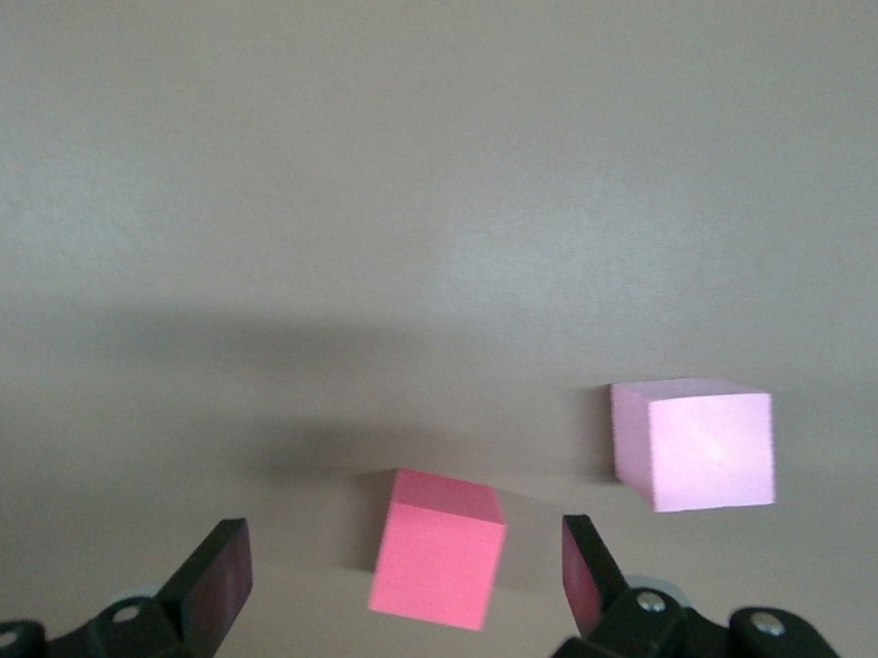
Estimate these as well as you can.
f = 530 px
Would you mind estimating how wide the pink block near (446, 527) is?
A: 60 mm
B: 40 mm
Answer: A: 60 mm
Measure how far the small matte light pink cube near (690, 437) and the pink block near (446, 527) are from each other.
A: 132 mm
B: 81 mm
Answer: A: 132 mm
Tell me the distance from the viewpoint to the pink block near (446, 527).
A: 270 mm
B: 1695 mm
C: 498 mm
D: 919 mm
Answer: A: 270 mm
